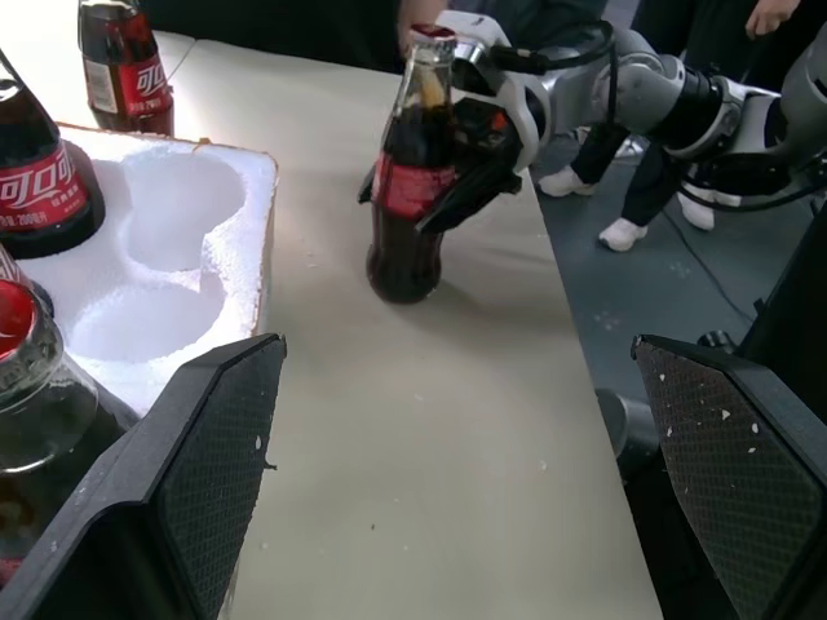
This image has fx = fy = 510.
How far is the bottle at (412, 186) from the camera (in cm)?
30.8
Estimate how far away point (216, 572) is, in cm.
6.8
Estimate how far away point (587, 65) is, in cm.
34.1
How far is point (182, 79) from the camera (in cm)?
51.0
